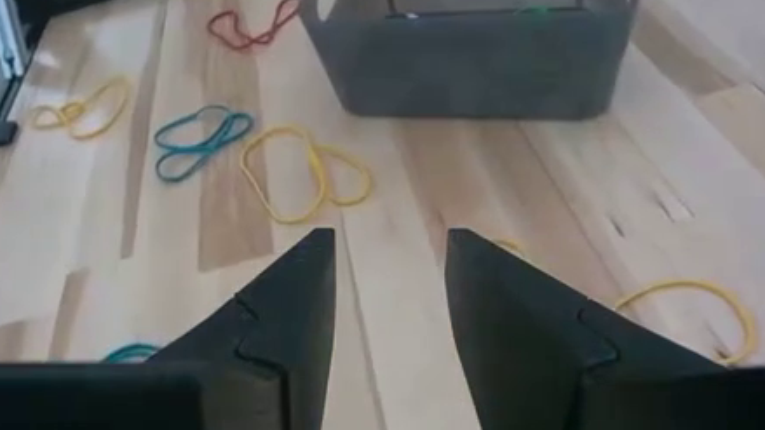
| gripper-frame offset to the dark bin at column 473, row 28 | 2.4 inches to the right; 0.5 inches up; 8.4 inches forward |
